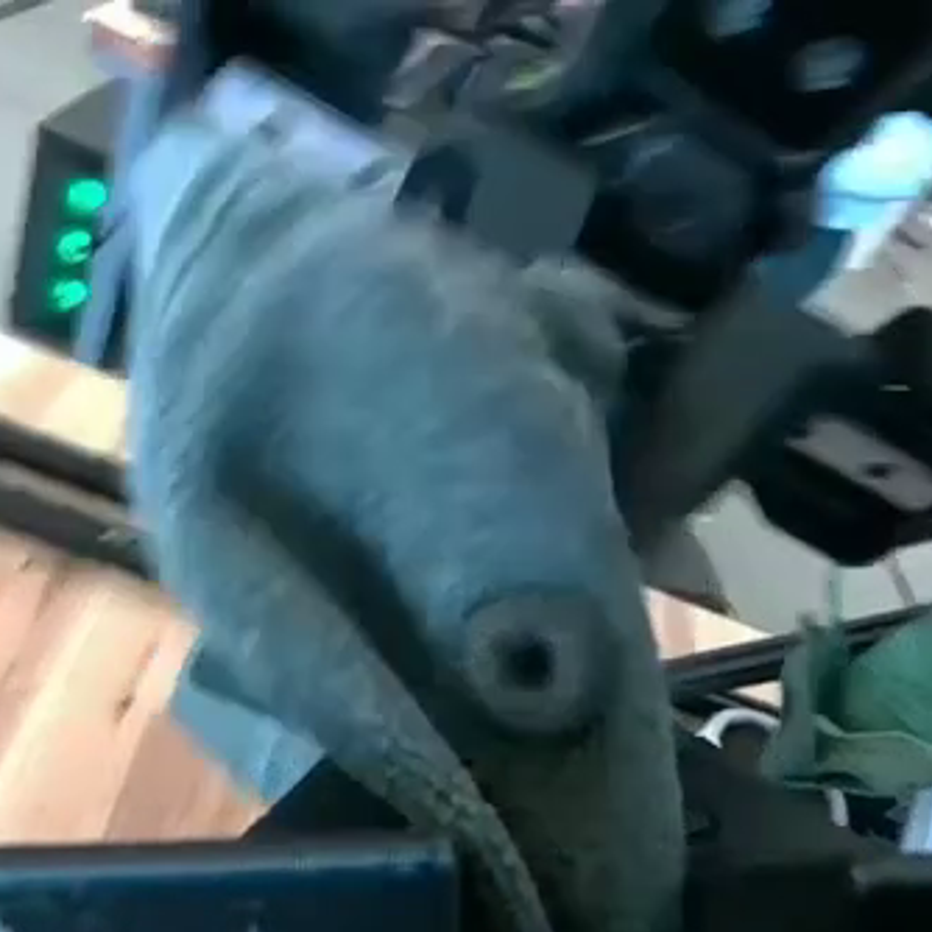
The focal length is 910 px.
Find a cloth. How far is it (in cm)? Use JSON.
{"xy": [888, 724], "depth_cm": 48.0}
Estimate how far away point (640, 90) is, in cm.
16.8
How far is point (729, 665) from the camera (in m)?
0.57
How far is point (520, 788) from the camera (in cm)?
7.4
